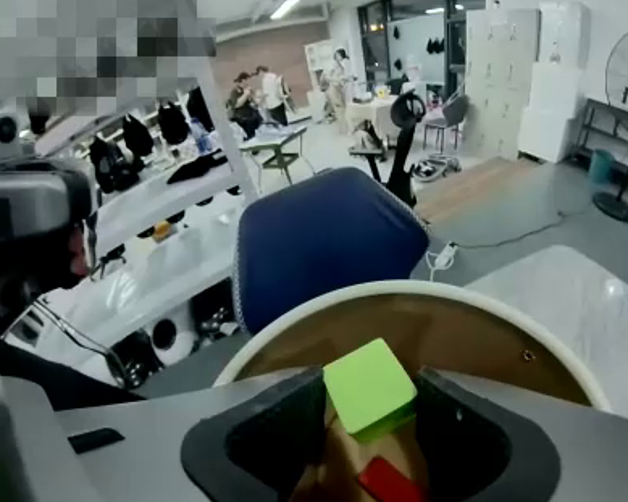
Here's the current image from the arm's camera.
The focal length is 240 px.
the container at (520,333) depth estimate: 0.09 m
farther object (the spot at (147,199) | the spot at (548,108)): the spot at (548,108)
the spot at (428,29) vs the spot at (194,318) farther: the spot at (428,29)
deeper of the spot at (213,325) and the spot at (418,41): the spot at (418,41)
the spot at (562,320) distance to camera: 0.21 m
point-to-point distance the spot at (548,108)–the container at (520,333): 2.94 m
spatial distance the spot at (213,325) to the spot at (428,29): 5.00 m
